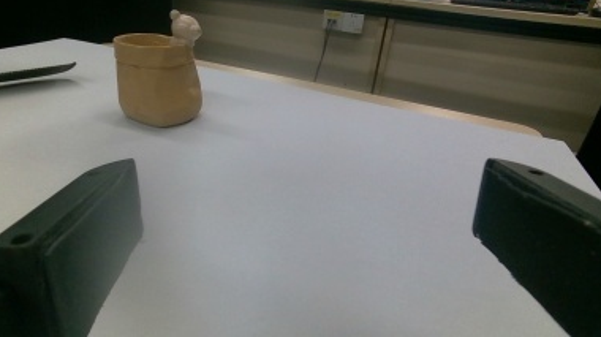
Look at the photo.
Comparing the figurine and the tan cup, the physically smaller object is the figurine.
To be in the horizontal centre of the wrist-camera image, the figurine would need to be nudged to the right.
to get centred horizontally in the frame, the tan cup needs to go right.
